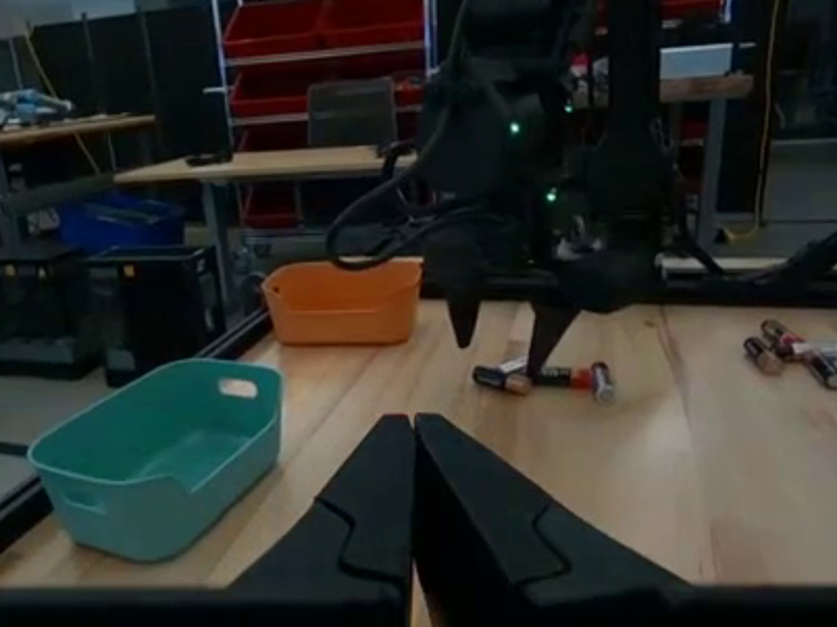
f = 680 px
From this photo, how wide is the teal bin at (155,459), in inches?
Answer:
approximately 6.2 in
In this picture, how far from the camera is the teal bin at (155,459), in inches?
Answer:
approximately 18.6 in
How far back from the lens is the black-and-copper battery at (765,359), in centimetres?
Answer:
approximately 53.6 cm
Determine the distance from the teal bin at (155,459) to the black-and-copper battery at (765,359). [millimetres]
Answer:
approximately 478 mm
